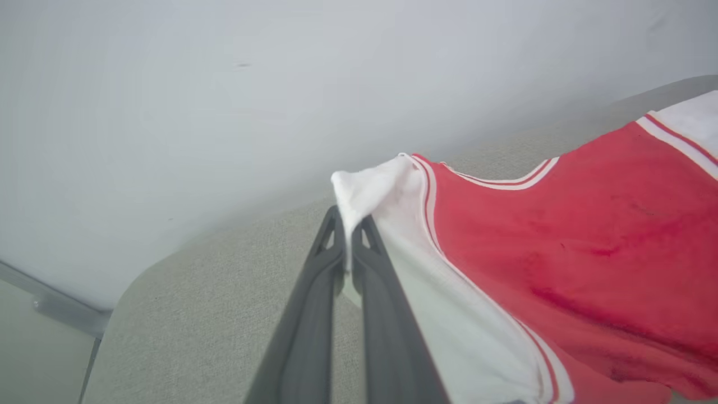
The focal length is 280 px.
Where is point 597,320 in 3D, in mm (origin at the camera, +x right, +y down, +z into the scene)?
(204, 107, 220)

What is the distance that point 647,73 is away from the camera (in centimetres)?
54.5

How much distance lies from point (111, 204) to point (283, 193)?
0.336 metres

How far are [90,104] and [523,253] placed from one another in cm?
62.2

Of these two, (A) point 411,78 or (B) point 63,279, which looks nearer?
(A) point 411,78

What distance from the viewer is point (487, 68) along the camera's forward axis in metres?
0.480

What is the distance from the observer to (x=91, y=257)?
1.968 ft

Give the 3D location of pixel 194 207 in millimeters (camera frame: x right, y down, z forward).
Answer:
(-338, 30, 572)

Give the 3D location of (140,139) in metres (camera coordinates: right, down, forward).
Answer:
(-0.366, -0.091, 0.456)

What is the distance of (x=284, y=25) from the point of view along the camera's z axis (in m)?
0.386

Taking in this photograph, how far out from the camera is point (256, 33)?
0.386 metres

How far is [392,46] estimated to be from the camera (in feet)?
1.409

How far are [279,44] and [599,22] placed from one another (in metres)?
0.555

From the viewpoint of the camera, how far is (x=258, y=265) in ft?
1.148

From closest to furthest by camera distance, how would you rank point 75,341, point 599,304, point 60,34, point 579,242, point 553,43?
point 599,304 < point 579,242 < point 60,34 < point 553,43 < point 75,341

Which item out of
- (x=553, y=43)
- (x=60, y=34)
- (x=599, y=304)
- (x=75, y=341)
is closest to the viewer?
(x=599, y=304)

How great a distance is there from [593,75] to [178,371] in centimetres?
82.2

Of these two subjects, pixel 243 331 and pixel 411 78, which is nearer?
pixel 243 331

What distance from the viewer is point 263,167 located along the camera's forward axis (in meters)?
0.535

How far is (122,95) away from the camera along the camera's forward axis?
40.5 cm

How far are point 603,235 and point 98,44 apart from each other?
657mm

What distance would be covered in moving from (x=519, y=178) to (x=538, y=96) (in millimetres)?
284

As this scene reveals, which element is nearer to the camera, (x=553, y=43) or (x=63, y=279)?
(x=553, y=43)
